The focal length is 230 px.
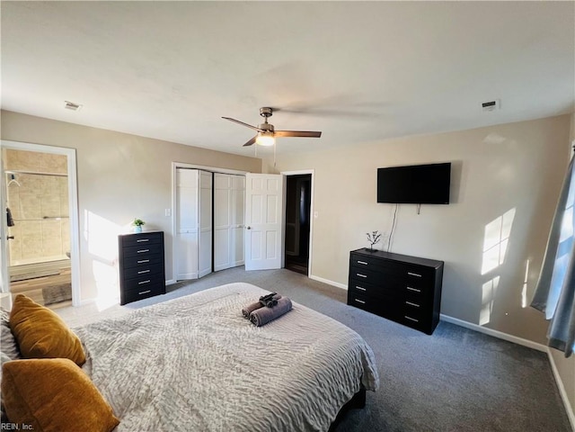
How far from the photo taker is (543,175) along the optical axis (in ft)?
7.99

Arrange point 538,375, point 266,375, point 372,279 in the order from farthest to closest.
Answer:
point 372,279 → point 538,375 → point 266,375

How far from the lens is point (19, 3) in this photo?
1146 millimetres

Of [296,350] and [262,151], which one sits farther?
[262,151]

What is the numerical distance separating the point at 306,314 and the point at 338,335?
1.18 feet

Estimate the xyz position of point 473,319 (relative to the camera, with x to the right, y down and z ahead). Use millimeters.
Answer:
(2318, 1285, 2877)

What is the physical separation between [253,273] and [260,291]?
2411mm

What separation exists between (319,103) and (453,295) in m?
2.92

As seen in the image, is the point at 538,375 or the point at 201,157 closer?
the point at 538,375

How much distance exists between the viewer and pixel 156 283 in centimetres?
362

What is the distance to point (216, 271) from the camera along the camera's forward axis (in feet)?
16.0

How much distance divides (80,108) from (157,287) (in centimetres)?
256

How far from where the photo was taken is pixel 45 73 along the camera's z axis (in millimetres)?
1812

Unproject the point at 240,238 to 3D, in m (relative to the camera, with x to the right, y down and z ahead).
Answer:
(-1.08, 0.51, 5.29)

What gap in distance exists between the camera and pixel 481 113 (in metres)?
2.40

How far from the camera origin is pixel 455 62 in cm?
155

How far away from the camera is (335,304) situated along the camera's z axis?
11.4ft

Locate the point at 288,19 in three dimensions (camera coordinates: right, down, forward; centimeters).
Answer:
(1, -103, 121)

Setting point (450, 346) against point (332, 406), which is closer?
point (332, 406)

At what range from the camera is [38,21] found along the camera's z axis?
50.0 inches

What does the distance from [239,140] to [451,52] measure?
2.95 metres

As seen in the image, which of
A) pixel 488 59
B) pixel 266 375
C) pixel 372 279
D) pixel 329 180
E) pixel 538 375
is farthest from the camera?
pixel 329 180

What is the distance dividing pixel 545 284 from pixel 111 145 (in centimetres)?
532
